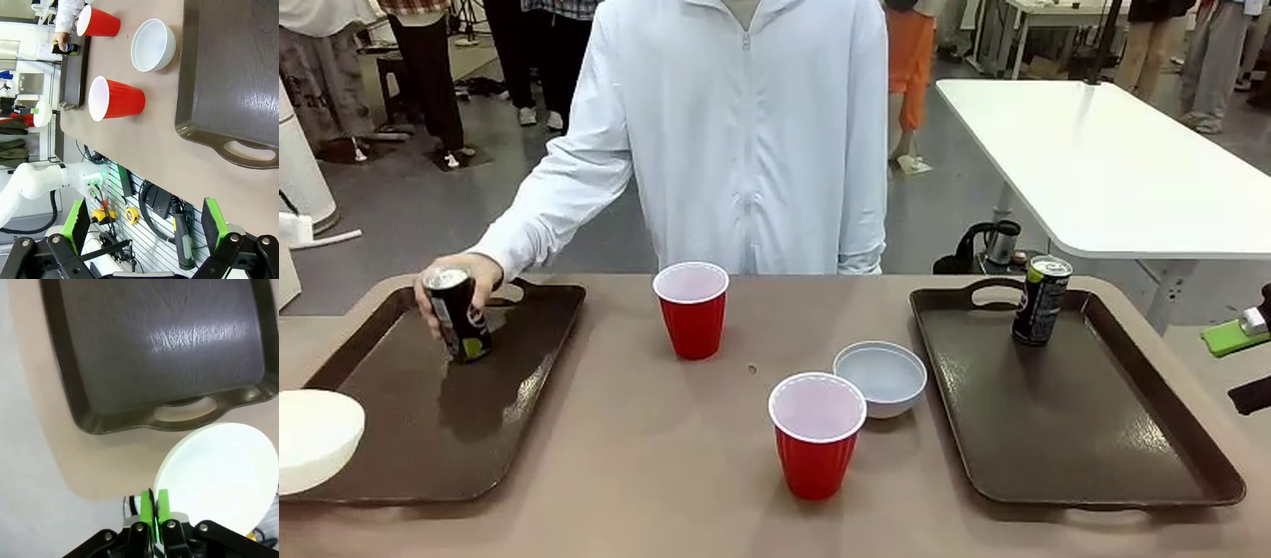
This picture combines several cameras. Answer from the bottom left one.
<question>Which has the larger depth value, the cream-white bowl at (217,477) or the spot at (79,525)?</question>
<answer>The spot at (79,525)</answer>
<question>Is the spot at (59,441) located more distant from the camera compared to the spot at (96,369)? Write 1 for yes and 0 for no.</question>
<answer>1</answer>
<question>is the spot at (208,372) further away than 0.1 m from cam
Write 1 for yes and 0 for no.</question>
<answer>1</answer>
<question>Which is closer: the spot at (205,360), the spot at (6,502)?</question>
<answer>The spot at (205,360)</answer>
